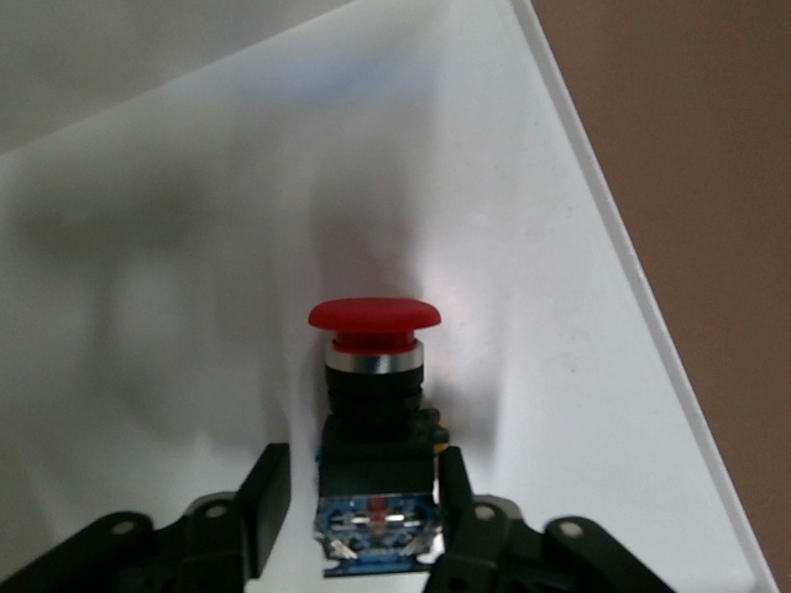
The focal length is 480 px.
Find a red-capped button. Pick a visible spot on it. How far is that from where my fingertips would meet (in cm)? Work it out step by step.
Where the fingertips would meet: at (367, 472), depth ≈ 16.4 cm
Red-capped button: at (368, 326), depth ≈ 13.6 cm
Forward = object depth - fingertip depth = 13.6 - 16.4 = -2.8 cm
Right of the fingertips ≈ 0.2 cm
Down from the fingertips ≈ -5.2 cm
Total distance = sqrt(forward^2 + right^2 + down^2) = sqrt((-2.8)^2 + 0.2^2 + (-5.2)^2) = 5.9 cm
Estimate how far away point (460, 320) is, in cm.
16.6
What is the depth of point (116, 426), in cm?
16.5
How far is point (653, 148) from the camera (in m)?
0.168
